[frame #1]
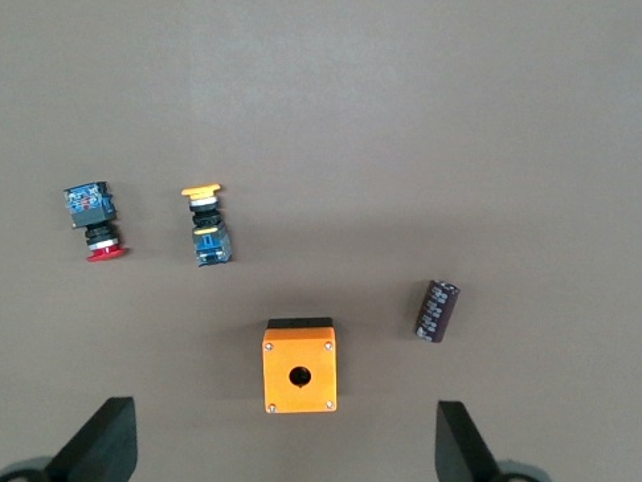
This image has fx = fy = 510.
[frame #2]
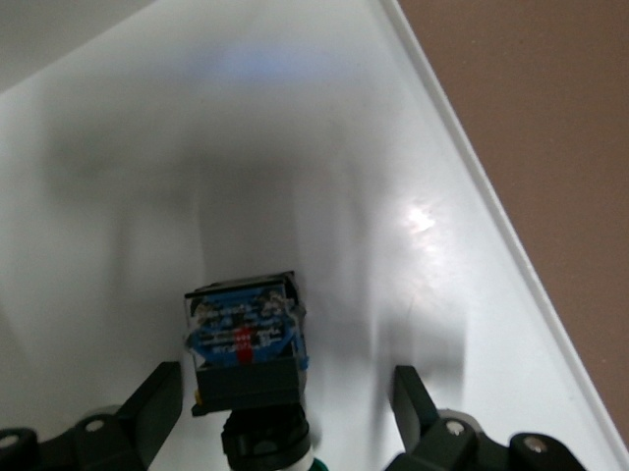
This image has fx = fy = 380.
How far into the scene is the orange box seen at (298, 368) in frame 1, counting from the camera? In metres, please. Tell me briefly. Roughly 0.526 m from the viewpoint.
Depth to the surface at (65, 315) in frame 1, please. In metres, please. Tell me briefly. Around 0.561 m.
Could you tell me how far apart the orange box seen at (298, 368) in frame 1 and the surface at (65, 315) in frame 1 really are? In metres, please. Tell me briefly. Somewhere around 0.263 m.
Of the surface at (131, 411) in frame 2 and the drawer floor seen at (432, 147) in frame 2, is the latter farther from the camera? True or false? True
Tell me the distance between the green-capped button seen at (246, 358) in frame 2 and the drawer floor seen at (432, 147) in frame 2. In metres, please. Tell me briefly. I get 0.098 m.
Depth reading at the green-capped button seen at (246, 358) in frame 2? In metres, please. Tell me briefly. The green-capped button seen at (246, 358) in frame 2 sits about 0.120 m away.
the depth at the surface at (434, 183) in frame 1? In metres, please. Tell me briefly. It's 0.537 m away.
